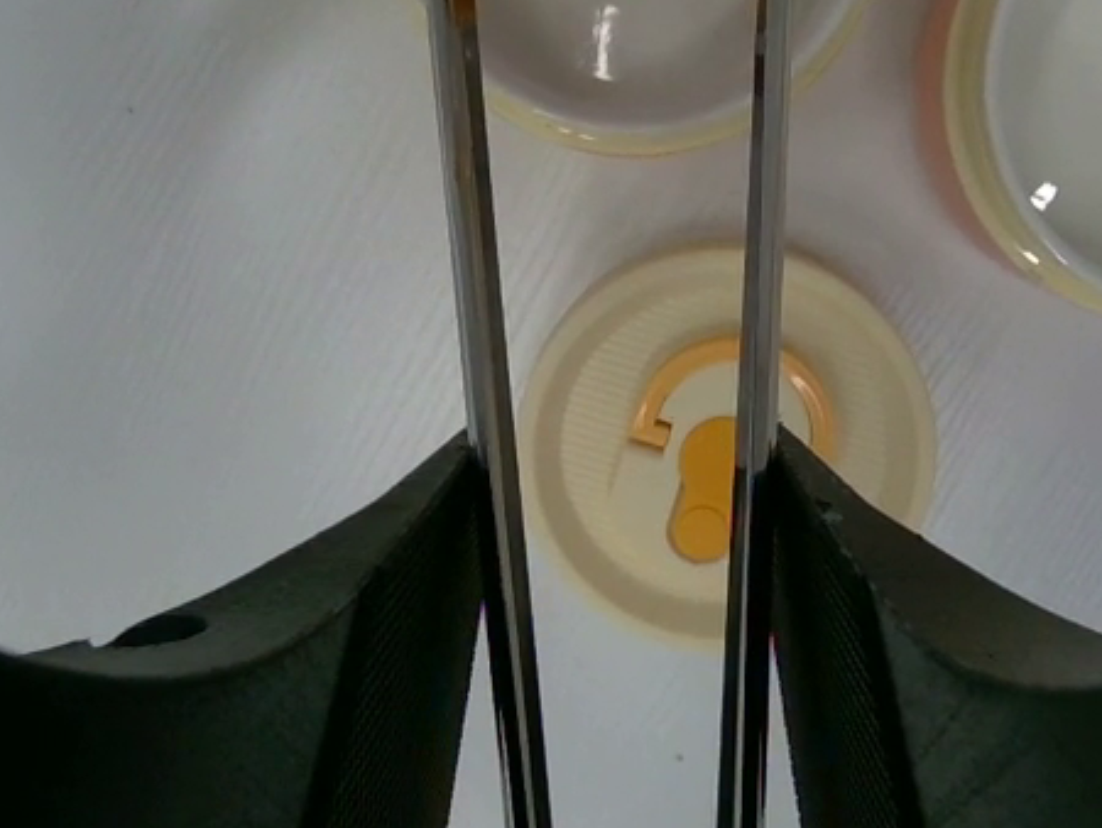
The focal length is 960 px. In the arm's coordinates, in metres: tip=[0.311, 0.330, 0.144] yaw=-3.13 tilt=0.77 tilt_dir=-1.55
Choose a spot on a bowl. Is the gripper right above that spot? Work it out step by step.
Bowl: at (647, 133)
Where the gripper would land: (630, 337)
Error right in the image ~ 0.004 m
Error up in the image ~ 0.052 m
Image right, in the arm's axes = (cos(yaw), sin(yaw)) = (cos(-3.13), sin(-3.13)) = (-1.000, -0.012)
Image up, in the arm's axes = (-sin(yaw), cos(yaw)) = (0.012, -1.000)
Move = error right * image right + error up * image up = 0.004 * (-1.000, -0.012) + 0.052 * (0.012, -1.000) = (-0.003, -0.052) m
Goal = tip + move = (0.311, 0.330) + (-0.003, -0.052) = (0.308, 0.278) m
Length of the move = sqrt((-0.003)**2 + (-0.052)**2) = 0.052 m
Lined up (within 0.02 m)? 0.052 >= 0.02, so no
